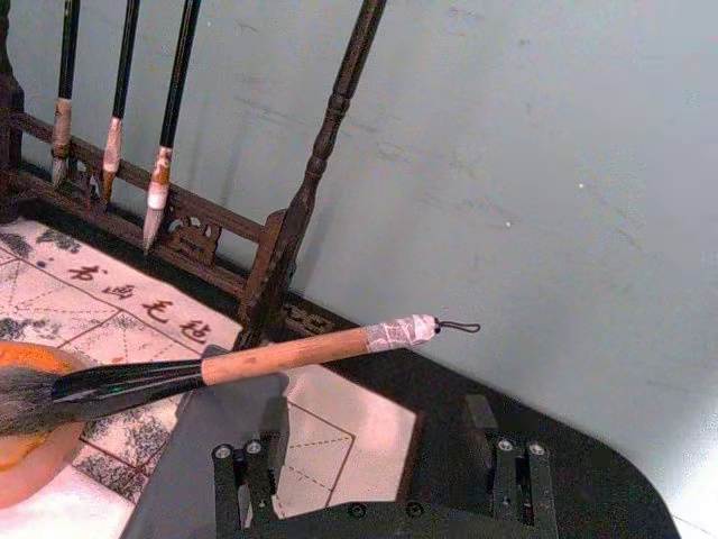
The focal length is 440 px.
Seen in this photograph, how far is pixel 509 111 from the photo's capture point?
0.35 meters

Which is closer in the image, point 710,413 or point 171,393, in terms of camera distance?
point 171,393

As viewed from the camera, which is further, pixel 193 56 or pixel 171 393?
pixel 193 56

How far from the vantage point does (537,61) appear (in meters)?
0.34

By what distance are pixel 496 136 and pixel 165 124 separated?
0.827 feet

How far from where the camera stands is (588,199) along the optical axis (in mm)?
360

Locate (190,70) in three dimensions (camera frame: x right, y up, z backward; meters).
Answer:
(-0.158, 0.190, -0.417)

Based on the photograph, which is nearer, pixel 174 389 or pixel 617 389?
pixel 174 389

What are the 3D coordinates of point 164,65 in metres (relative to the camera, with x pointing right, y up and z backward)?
(-0.185, 0.197, -0.422)

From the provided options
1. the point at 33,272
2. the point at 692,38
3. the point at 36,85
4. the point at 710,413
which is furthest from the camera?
the point at 36,85

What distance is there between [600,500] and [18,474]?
395 millimetres

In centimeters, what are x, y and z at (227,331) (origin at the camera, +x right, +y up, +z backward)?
(-10.7, -5.1, -36.6)

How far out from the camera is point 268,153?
424mm

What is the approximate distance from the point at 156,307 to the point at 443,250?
25.3 cm

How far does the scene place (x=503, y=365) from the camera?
1.423ft

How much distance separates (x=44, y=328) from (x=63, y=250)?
10.5 cm

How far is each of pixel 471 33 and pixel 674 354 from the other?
0.32m

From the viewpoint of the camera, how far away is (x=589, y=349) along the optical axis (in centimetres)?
40.5

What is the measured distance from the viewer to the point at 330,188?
0.42 meters

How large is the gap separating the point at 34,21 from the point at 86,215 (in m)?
0.26

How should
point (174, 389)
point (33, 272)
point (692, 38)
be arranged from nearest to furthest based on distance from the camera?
point (174, 389)
point (692, 38)
point (33, 272)

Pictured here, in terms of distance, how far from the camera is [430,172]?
15.26 inches

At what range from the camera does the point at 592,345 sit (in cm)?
40.3
